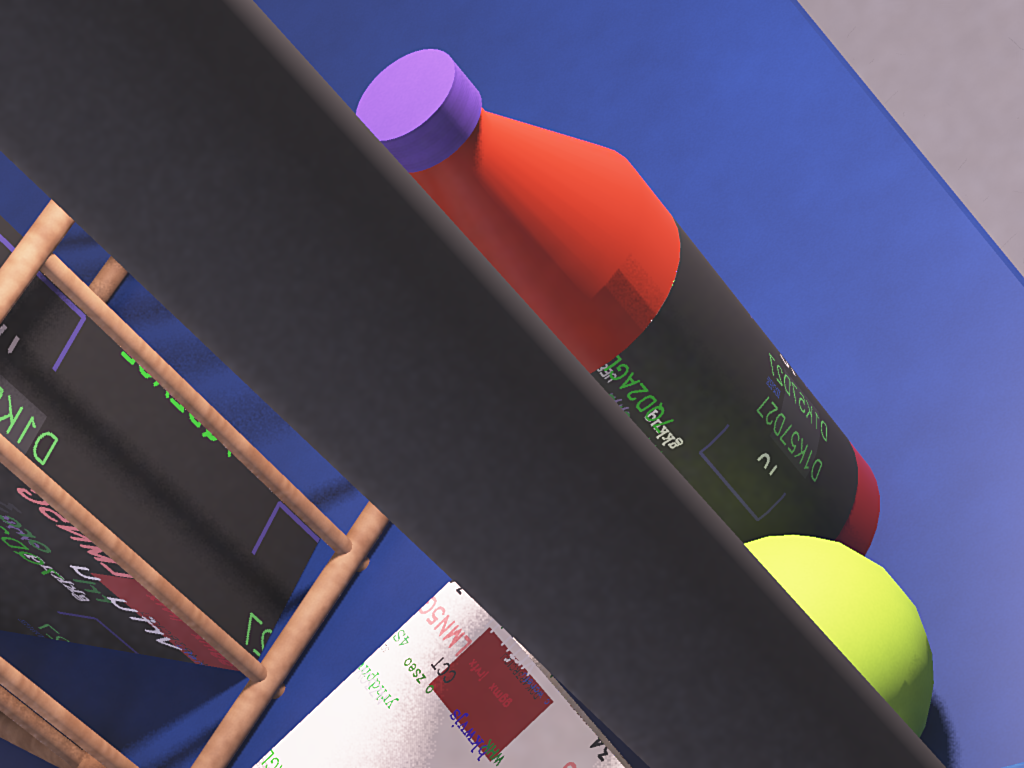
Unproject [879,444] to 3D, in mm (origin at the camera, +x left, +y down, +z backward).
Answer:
(-111, 18, -840)

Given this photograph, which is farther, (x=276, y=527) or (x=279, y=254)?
(x=276, y=527)

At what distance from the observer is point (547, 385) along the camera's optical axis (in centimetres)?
43.0

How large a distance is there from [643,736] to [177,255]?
0.462ft

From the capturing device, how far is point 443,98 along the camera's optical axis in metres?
0.699

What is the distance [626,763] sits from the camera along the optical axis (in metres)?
0.817

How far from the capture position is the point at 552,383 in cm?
43.1

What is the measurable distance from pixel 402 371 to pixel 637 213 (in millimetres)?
329

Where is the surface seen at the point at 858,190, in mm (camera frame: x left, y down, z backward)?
(-113, -63, -910)

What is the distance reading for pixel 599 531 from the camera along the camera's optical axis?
0.443 metres

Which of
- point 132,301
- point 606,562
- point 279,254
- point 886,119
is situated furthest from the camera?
point 132,301

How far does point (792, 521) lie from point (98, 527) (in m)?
0.214

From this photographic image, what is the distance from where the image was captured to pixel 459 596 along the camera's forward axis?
0.853m

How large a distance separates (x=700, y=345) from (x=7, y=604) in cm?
33.6

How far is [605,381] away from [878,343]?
6.04 inches

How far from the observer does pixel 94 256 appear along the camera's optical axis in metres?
1.129

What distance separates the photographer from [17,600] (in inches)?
38.29

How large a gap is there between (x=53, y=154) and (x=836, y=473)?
0.462 m

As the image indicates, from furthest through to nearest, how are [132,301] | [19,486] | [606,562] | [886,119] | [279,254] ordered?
[132,301] → [886,119] → [19,486] → [606,562] → [279,254]

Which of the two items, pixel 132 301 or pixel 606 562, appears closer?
pixel 606 562

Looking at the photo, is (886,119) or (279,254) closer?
(279,254)

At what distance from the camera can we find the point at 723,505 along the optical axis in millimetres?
780

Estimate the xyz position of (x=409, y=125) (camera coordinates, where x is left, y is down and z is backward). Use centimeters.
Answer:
(2.6, -6.5, -70.0)
